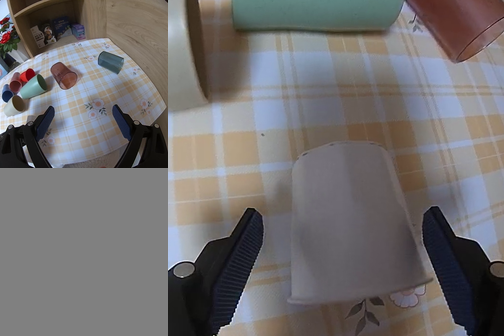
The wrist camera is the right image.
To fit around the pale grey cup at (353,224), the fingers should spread 2.1 inches.
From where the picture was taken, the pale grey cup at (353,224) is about 4.4 inches away.
